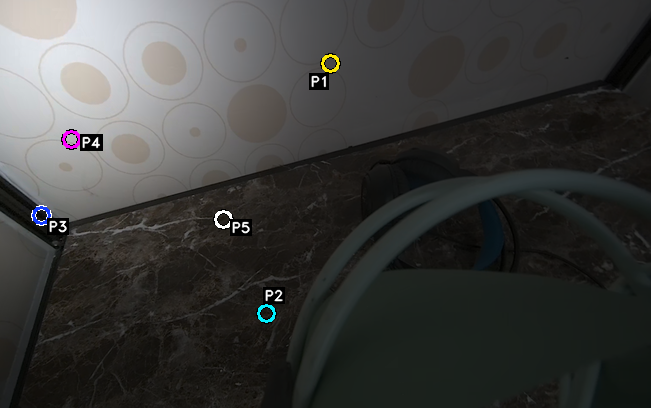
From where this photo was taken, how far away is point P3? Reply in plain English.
The distance between the lens and point P3 is 18.8 inches.
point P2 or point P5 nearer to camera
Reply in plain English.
Between point P2 and point P5, the one more in the foreground is point P2.
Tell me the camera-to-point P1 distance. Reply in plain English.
The distance between the lens and point P1 is 19.1 inches.
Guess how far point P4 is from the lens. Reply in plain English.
The estimated depth of point P4 from the camera is 16.7 inches.
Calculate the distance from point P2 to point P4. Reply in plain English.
The distance of point P2 from point P4 is about 15.7 inches.
